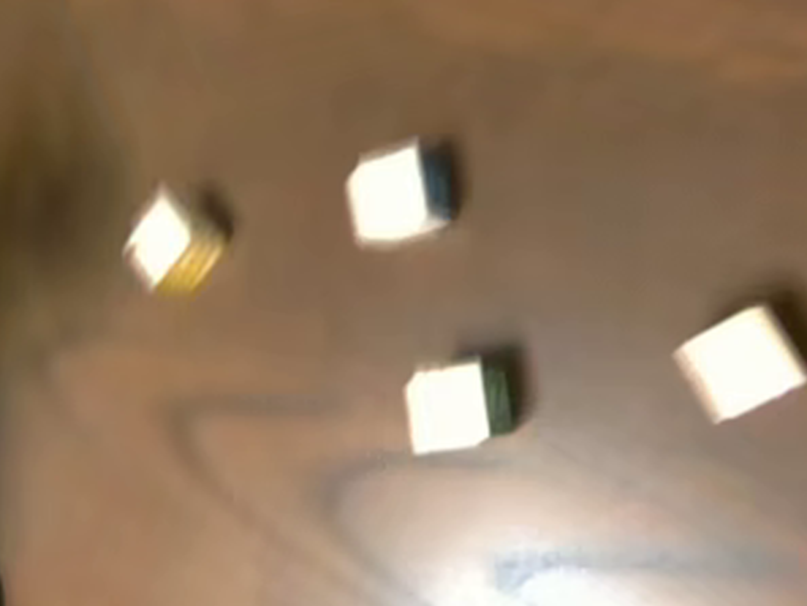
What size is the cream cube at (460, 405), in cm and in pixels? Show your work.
Real size ≈ 4.3 cm
Edges: (409, 414), (511, 397)
Apparent size = √((511 - 409)² + (414 - 397)²) = 103 px
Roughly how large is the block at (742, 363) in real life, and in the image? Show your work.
Real size ≈ 3.5 cm
Edges: (696, 390), (786, 339)
Apparent size = √((786 - 696)² + (390 - 339)²) = 103 px
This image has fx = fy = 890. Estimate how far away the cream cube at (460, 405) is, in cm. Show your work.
Distance from the camera = focal length · real size / apparent size = 890 · 4.3 / 103 = 37.2 cm
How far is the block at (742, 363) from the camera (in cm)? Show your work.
Distance from the camera = focal length · real size / apparent size = 890 · 3.5 / 103 = 30.2 cm
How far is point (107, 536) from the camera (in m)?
0.470
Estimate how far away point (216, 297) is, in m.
0.455
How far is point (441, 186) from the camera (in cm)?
39.2
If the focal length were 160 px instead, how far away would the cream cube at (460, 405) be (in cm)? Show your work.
Distance from the camera = focal length · real size / apparent size = 160 · 4.3 / 103 = 6.7 cm
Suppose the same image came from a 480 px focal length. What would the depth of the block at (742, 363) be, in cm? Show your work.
Distance from the camera = focal length · real size / apparent size = 480 · 3.5 / 103 = 16.3 cm
